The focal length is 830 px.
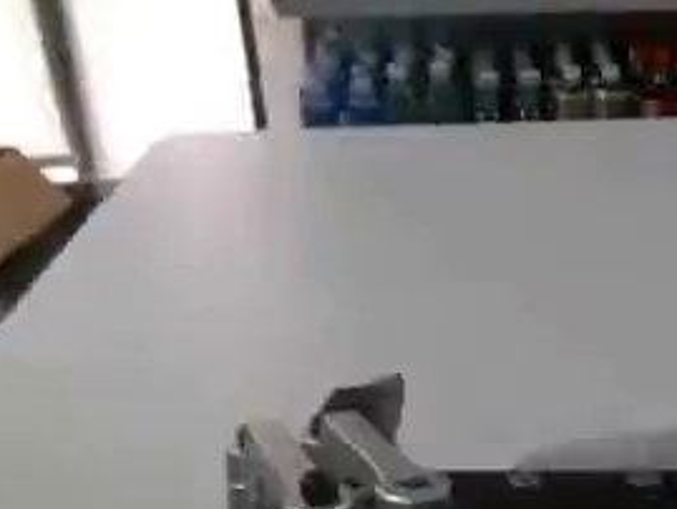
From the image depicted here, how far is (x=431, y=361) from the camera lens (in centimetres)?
39.1

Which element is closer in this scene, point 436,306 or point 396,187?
point 436,306

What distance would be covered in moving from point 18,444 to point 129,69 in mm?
1878

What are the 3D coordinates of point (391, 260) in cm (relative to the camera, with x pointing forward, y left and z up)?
(47.5, -3.1, -0.3)

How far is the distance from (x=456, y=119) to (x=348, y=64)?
25.7 centimetres

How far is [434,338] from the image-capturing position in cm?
40.7

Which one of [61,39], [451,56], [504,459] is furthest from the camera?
[61,39]

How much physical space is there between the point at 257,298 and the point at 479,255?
0.122 meters

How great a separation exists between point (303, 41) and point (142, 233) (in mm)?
1228

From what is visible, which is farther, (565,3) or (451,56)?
(451,56)

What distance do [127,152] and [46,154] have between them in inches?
8.10

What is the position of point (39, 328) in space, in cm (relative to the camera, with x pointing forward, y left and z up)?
(45.9, 14.5, -3.6)

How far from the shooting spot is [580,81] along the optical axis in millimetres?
1355

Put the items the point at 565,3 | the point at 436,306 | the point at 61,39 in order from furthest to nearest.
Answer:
the point at 61,39, the point at 565,3, the point at 436,306

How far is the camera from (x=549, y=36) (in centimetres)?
152.2

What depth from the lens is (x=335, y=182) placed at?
572 millimetres

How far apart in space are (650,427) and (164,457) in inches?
7.80

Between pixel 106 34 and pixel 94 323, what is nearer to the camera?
pixel 94 323

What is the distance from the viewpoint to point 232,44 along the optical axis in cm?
207.9

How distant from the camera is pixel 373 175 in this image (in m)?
0.573

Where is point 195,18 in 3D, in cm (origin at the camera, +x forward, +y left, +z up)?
(206.2, 33.3, 56.4)

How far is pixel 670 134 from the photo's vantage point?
0.580 metres

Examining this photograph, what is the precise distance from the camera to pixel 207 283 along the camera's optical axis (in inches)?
18.82
